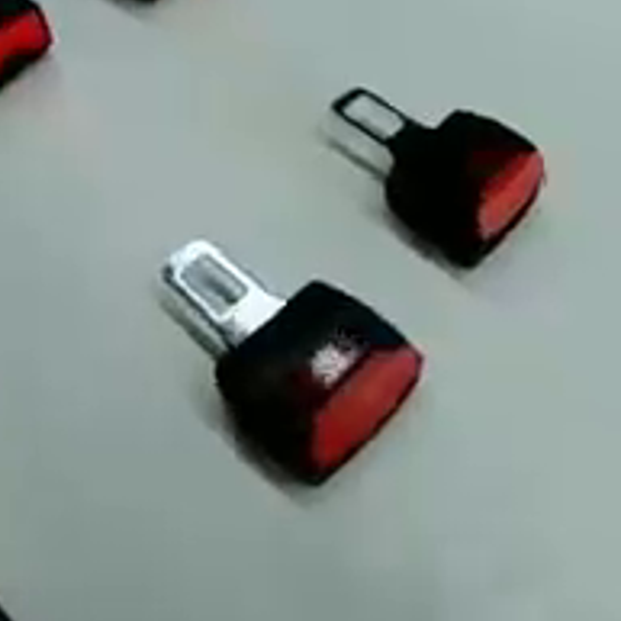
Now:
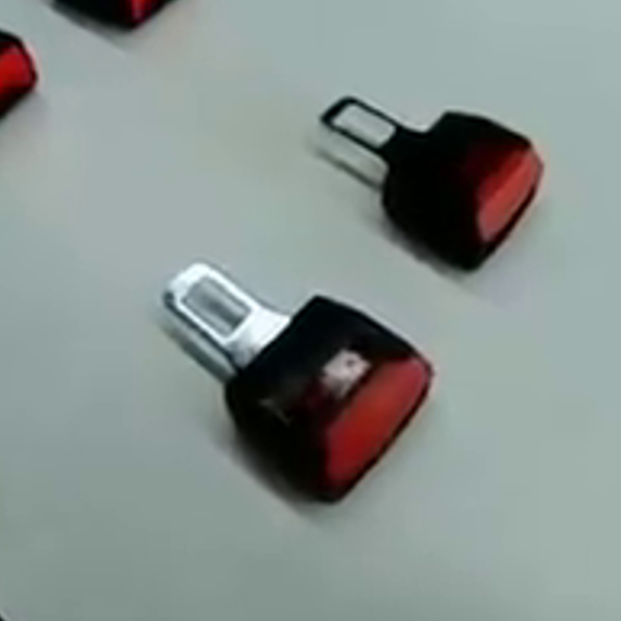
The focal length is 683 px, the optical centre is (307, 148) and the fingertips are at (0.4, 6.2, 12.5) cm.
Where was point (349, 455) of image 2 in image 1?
[336, 439]
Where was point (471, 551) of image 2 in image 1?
[452, 541]
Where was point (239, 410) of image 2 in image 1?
[230, 388]
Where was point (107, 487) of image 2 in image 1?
[101, 457]
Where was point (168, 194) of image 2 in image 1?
[176, 171]
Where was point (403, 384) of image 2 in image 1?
[393, 373]
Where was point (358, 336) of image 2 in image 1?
[352, 322]
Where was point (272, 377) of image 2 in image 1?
[264, 357]
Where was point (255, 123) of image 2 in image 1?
[266, 107]
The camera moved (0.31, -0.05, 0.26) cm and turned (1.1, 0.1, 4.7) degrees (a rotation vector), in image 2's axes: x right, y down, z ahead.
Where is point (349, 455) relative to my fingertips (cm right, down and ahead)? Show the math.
Same point in image 1: (336, 439)
Lens distortion: large, but it has little effect on this depth
With the camera's turn undone = (336, 439) rotated by (-1.1, -0.1, -4.7) degrees = (360, 451)
Shift in x = 360 − 349 = 11 px
Pixels from centre = 360 − 307 = 53 px
Depth = (focal length × move right − pixels from centre × move ahead) ÷ shift = (683 × 0.31 − 53 × 0.26) ÷ 11 = (211.73 − 13.78) ÷ 11 = 197.95 ÷ 11 = 18.0 cm
Right of the camera ≈ 1.2 cm
Down from the camera ≈ 8.7 cm
Offset = (right, down, depth) − fingertips = (1.2, 8.7, 18.0) − (0.4, 6.2, 12.5) = (0.8, 2.5, 5.5) cm
Between the fingers? no
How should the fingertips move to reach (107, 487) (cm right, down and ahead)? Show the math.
Same point in image 1: (101, 457)
Lens distortion: too large to triangulate
Estimated depth ≈ 18.4 cm
Right of the camera ≈ -6.1 cm
Down from the camera ≈ 10.4 cm
Offset = (right, down, depth) − fingertips = (-6.1, 10.4, 18.4) − (0.4, 6.2, 12.5) = (-6.5, 4.2, 5.9) cm
Between the fingers? no
